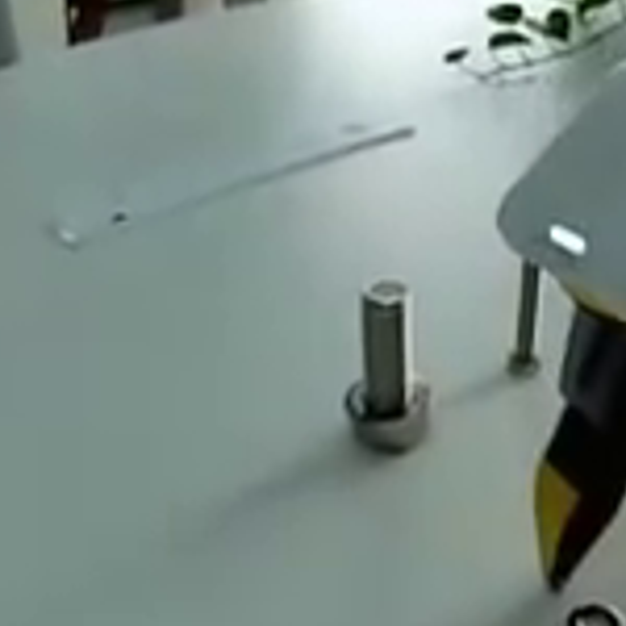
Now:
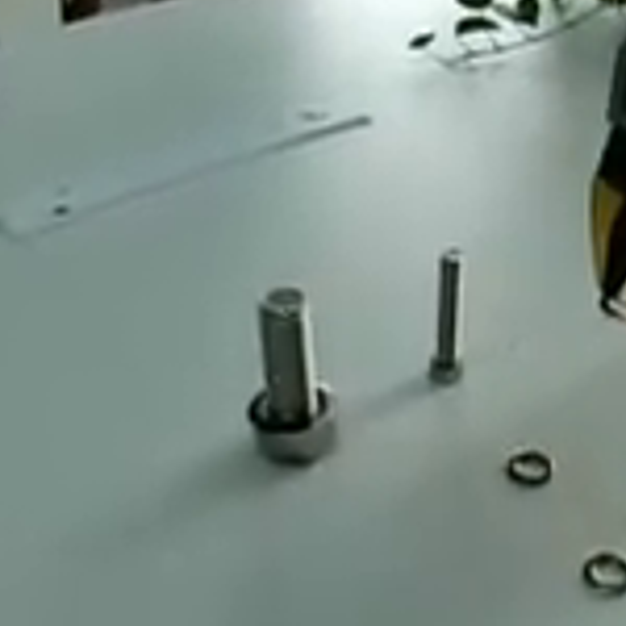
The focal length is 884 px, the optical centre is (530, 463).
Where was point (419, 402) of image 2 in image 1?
[501, 394]
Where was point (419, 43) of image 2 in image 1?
[453, 58]
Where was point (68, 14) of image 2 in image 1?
[74, 34]
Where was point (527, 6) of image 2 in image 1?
[557, 20]
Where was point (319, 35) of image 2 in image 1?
[348, 51]
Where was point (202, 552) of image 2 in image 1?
[308, 536]
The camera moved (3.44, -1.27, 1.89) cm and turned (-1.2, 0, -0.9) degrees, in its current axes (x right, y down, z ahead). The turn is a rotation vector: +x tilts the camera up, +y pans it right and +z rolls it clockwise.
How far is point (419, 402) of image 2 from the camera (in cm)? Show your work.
Same point in image 1: (501, 394)
Lens distortion: small
Corrected for the turn = (501, 394) rotated by (1.2, 0, 0.9) degrees = (502, 375)
Disparity in x = 502 - 419 = 83 px
Pixels from centre = 502 - 530 = -28 px
Depth = (focal length × move right - pixels from centre × move ahead) / disparity = (884 × 3.44 - (-28) × 1.89) / 83 = (3040.96 - (-52.92)) / 83 = 3093.88 / 83 = 37.3 cm
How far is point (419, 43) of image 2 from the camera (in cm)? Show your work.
Same point in image 1: (453, 58)
Lens distortion: too large to triangulate
Depth by eye ≈ 78.3 cm
